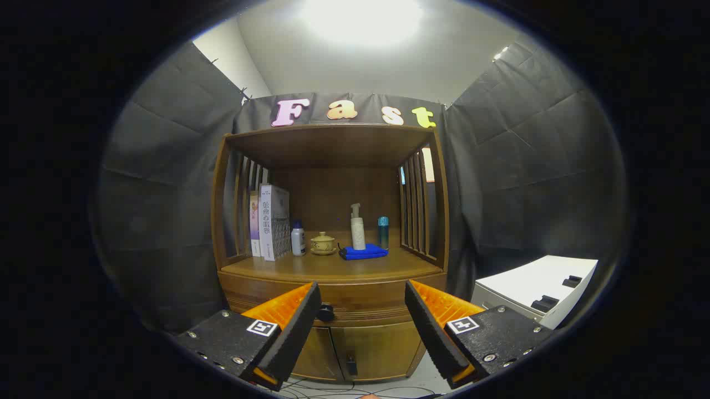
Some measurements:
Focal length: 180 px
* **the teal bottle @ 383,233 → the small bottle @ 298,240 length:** 28.5 cm
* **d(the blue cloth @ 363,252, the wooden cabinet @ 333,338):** 29.9 cm
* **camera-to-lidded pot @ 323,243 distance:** 56.5 cm
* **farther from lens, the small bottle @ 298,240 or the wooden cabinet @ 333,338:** the small bottle
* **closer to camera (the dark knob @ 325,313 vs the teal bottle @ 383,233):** the dark knob
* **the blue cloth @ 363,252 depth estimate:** 52.8 cm
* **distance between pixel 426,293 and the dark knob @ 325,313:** 28.1 cm
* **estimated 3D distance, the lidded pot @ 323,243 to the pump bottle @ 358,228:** 13.4 cm
